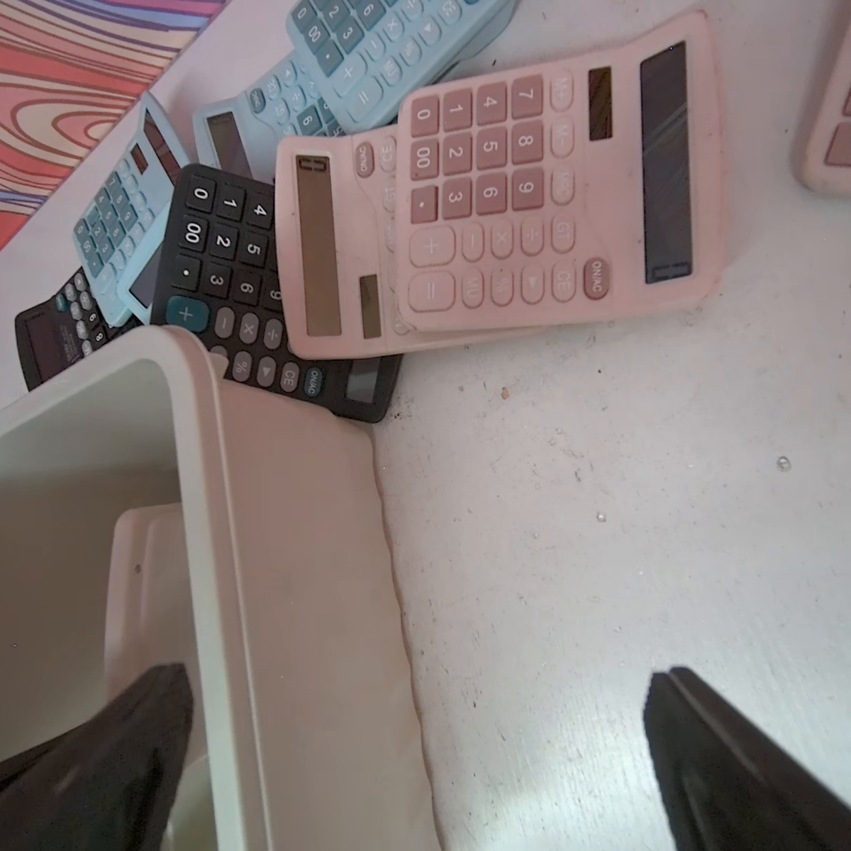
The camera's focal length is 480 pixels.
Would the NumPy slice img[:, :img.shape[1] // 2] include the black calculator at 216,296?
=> yes
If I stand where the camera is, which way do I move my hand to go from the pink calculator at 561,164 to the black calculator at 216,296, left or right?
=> left
